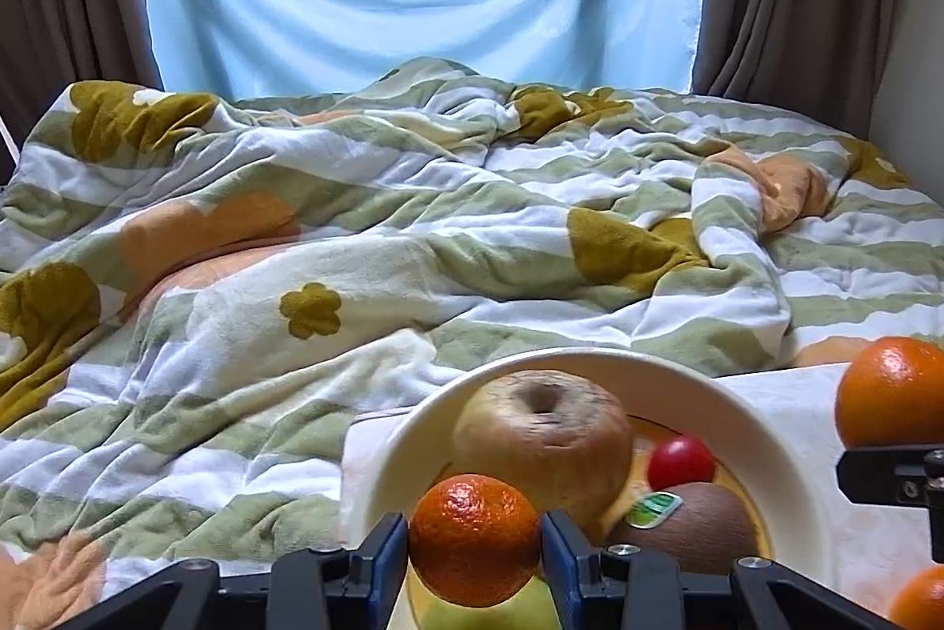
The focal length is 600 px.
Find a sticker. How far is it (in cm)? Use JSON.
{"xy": [654, 511], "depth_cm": 21.1}
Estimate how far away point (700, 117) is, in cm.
100.3
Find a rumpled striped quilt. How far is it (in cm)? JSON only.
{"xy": [398, 246], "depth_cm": 62.7}
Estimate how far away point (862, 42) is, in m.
0.980
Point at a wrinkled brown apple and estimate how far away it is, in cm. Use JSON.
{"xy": [542, 435], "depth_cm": 20.8}
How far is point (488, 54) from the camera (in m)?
1.228
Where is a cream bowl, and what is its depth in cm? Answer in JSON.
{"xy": [780, 439], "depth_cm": 24.3}
